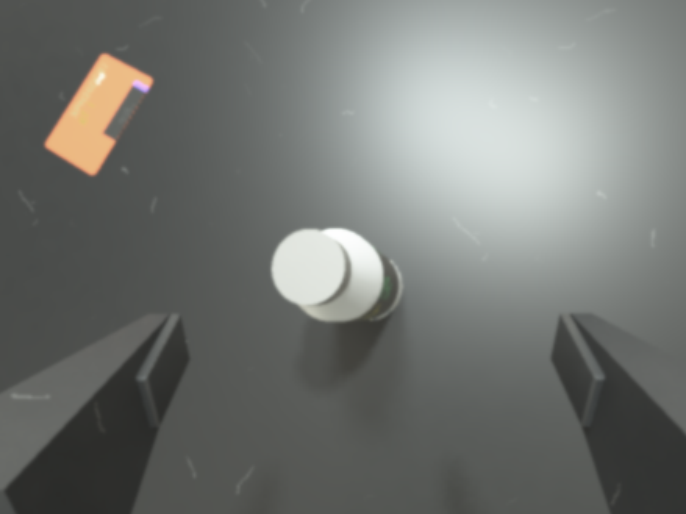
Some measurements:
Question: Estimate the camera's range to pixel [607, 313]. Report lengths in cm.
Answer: 29.4 cm

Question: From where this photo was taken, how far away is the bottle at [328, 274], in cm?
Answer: 19.9 cm

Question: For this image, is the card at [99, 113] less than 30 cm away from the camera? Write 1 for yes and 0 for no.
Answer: 0

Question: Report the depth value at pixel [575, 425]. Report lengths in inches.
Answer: 11.5 in

